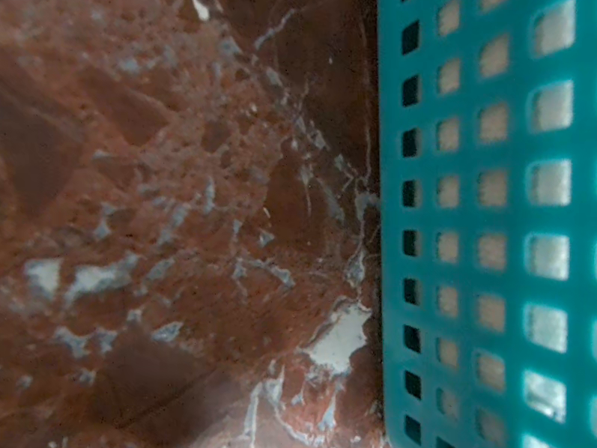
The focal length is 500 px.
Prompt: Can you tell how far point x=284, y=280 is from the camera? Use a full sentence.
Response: By my estimate, point x=284, y=280 is 12.2 cm from the camera.

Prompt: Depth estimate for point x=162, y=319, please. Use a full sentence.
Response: Point x=162, y=319 has a depth from the camera of 10.6 cm.

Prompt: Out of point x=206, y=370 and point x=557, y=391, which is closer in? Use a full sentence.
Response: Of point x=206, y=370 and point x=557, y=391, the lower depth value goes to point x=557, y=391.

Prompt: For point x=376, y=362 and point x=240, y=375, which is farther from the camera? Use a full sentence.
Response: Comparing point x=240, y=375 and point x=376, y=362, the more distant object is point x=376, y=362.

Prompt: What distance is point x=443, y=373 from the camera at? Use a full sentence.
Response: Point x=443, y=373 appears at a camera distance of 10.6 cm.

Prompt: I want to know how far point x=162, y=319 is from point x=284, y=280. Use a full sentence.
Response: The estimated distance from point x=284, y=280 to point x=162, y=319 is 3.0 cm.

